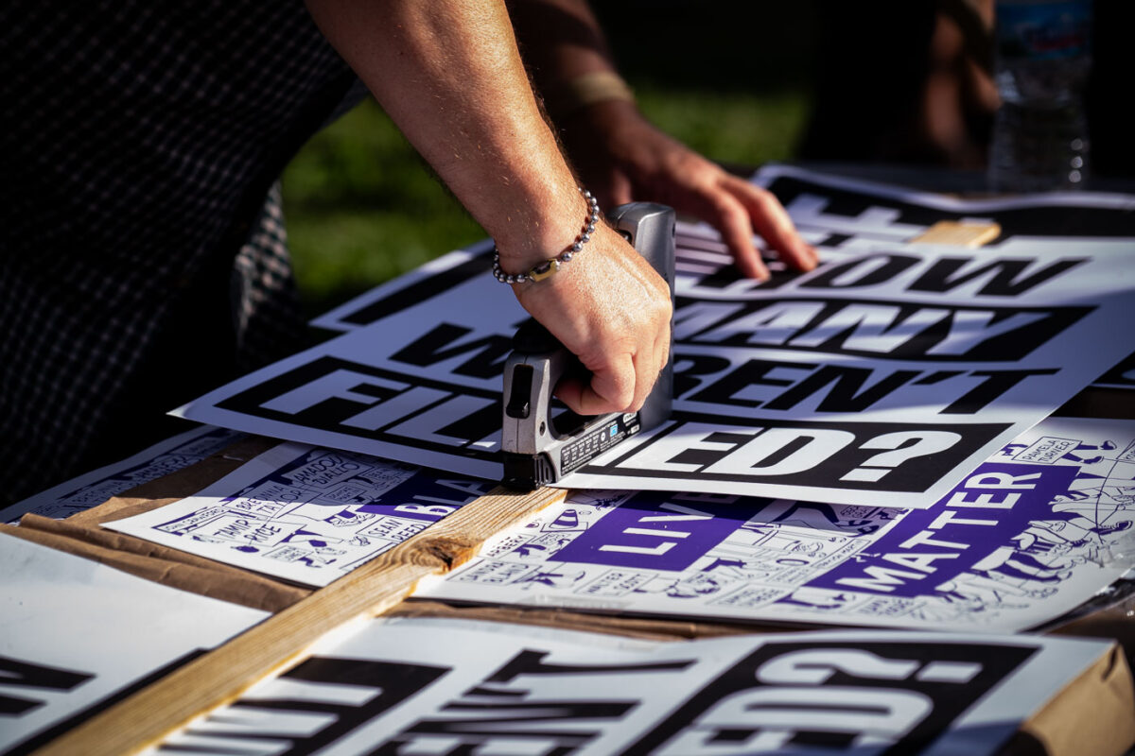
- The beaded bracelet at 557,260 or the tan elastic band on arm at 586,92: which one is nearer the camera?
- Comparing the beaded bracelet at 557,260 and the tan elastic band on arm at 586,92, the smaller distance from the camera belongs to the beaded bracelet.
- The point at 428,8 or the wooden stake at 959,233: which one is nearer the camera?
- Comparing the point at 428,8 and the wooden stake at 959,233, the smaller distance from the camera belongs to the point at 428,8.
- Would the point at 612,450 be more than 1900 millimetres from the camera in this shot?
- No.
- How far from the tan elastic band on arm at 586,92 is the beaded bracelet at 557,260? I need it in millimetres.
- In the real scene, the beaded bracelet at 557,260 and the tan elastic band on arm at 586,92 are separated by 395 millimetres, point to point.
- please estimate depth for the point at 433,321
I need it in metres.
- From the viewpoint of this photo, the point at 433,321 is 1.236 metres away.
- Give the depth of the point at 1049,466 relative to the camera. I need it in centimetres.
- Seen from the camera, the point at 1049,466 lies at a depth of 100.4 centimetres.
